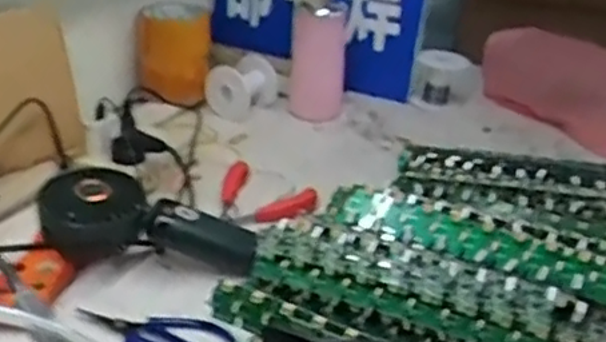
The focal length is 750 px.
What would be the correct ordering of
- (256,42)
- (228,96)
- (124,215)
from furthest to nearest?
(256,42)
(228,96)
(124,215)

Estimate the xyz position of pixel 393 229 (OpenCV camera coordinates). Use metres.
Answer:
(0.065, 0.042, 0.545)

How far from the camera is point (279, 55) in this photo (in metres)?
1.018

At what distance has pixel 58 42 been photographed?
0.660 metres

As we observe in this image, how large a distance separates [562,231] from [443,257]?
15.6cm

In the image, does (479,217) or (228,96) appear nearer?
(479,217)

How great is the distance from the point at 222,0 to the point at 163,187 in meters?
0.366

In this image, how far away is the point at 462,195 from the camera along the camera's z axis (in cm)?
66.1

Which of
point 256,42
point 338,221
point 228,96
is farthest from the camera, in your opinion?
point 256,42

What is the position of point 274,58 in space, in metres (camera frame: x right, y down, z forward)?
(-0.038, -0.151, 1.006)

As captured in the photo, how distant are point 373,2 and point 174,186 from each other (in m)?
0.376

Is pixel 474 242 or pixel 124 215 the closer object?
pixel 474 242

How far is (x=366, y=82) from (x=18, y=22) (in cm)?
48.0

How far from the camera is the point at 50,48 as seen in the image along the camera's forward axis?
660mm

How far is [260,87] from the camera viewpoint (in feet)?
3.091

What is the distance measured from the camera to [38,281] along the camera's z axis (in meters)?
0.568

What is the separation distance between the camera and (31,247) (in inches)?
23.70

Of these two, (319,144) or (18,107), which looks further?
(319,144)

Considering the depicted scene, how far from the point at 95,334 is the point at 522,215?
1.209 ft

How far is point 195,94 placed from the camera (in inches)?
34.90

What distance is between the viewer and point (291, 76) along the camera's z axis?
0.942 m

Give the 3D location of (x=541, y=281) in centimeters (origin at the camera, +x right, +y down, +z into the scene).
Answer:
(16.0, 7.4, 51.4)
